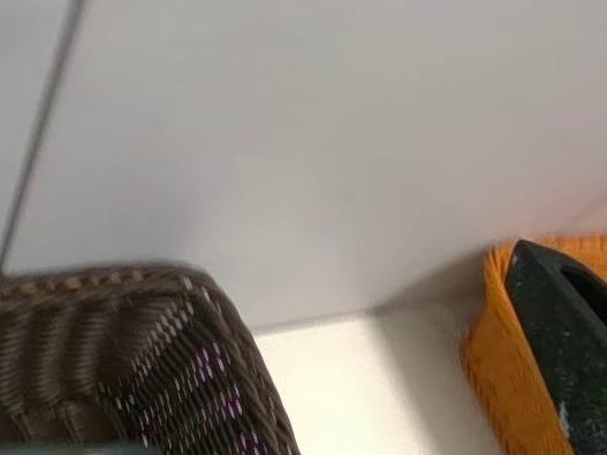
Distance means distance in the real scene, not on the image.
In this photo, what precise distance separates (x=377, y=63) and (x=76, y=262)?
15.4cm

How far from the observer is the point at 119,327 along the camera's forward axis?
1.181 ft

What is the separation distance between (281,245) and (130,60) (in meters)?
0.18

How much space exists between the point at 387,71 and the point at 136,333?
17.5 centimetres

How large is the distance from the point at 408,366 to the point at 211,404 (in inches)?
8.75

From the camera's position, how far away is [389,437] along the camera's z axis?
1.632ft

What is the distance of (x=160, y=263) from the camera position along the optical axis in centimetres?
35.7

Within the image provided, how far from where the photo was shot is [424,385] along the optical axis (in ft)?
1.77

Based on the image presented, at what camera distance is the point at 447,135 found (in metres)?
0.37

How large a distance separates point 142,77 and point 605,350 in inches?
7.14

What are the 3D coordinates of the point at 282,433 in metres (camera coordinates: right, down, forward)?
(-0.010, 0.094, 0.336)

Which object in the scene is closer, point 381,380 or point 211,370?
point 211,370

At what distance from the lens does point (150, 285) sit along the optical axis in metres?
0.35

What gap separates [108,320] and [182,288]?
0.04 meters

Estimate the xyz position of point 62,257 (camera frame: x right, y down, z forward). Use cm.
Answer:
(-10.7, 1.3, 31.8)

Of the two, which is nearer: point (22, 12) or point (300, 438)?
point (22, 12)

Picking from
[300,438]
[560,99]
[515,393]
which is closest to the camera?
[560,99]

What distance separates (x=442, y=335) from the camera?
1.891 feet

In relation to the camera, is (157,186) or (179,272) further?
(179,272)

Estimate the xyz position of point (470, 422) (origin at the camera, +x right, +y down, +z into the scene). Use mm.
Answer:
(115, 138, 538)

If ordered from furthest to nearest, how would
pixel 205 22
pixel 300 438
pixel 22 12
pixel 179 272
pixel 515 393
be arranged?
pixel 515 393 > pixel 300 438 > pixel 179 272 > pixel 205 22 > pixel 22 12

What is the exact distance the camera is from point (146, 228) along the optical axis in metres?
0.33

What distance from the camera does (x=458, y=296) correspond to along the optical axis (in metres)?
0.60
